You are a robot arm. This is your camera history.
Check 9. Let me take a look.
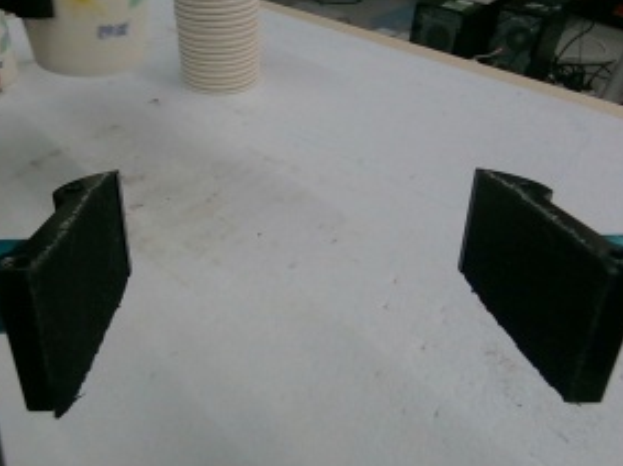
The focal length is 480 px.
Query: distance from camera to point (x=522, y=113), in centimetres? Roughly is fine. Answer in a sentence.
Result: Point (x=522, y=113) sits 41 centimeters from the camera.
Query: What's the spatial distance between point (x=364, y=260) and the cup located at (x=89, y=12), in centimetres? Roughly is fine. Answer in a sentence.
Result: Point (x=364, y=260) and the cup located at (x=89, y=12) are 18 centimeters apart.
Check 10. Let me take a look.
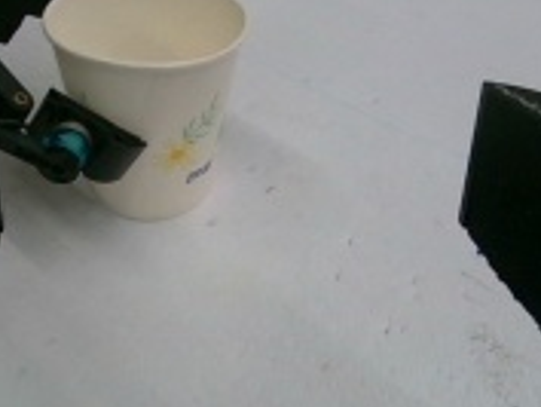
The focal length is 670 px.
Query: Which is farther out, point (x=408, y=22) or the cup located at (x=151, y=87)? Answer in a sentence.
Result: Of point (x=408, y=22) and the cup located at (x=151, y=87), the camera is farther from point (x=408, y=22).
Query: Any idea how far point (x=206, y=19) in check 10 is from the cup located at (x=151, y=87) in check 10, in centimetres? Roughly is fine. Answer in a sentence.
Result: Measured point to point, point (x=206, y=19) in check 10 and the cup located at (x=151, y=87) in check 10 are 5 centimeters apart.
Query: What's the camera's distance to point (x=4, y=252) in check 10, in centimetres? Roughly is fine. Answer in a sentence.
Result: Looking through the camera, point (x=4, y=252) in check 10 is about 25 centimeters away.
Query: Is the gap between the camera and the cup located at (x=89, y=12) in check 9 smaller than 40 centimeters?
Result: yes
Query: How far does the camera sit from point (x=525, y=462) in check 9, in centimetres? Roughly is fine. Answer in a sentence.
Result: Seen from the camera, point (x=525, y=462) in check 9 lies at a depth of 20 centimeters.
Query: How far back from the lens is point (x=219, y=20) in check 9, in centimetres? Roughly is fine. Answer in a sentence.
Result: Along the camera's viewing axis, point (x=219, y=20) in check 9 is 37 centimeters out.
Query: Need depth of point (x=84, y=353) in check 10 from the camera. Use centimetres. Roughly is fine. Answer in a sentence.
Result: In camera coordinates, point (x=84, y=353) in check 10 has a depth of 22 centimeters.
